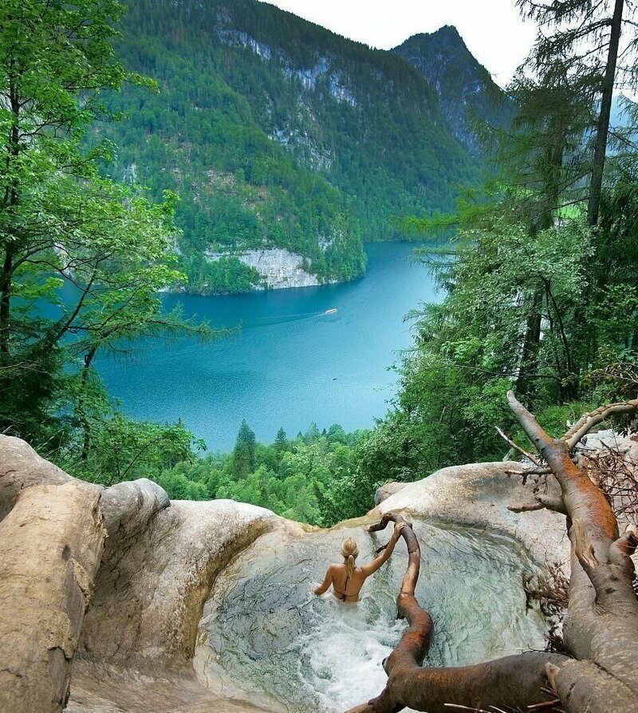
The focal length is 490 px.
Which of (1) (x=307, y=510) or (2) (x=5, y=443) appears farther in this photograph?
(1) (x=307, y=510)

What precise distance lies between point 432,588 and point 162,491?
343 cm

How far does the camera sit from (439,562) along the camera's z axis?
6.04 meters

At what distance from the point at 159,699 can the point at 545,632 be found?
136 inches

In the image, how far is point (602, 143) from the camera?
1000 centimetres

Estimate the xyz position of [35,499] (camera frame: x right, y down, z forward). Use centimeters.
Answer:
(-208, 105, 360)

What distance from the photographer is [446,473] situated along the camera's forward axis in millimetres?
7594

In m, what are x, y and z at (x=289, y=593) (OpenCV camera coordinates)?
(-0.34, 2.73, 5.64)

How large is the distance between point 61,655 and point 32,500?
1.50 m

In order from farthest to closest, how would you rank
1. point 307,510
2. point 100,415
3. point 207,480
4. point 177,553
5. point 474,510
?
1. point 207,480
2. point 307,510
3. point 100,415
4. point 474,510
5. point 177,553

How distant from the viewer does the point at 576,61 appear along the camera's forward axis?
32.5ft

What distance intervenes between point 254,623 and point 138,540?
1.61m

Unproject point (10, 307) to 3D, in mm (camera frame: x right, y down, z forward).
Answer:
(-6062, -965, 9633)

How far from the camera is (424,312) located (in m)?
17.2

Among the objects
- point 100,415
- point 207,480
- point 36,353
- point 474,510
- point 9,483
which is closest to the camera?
point 9,483

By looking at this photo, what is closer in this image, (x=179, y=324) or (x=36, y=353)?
(x=36, y=353)

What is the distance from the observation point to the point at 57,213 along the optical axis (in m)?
8.03

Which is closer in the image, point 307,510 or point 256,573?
point 256,573

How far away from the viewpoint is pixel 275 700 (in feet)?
13.9

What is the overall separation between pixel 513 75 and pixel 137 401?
119ft

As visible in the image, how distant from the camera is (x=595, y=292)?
32.0 ft

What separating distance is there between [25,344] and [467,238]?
1049cm

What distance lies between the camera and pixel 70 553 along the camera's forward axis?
3.12 metres
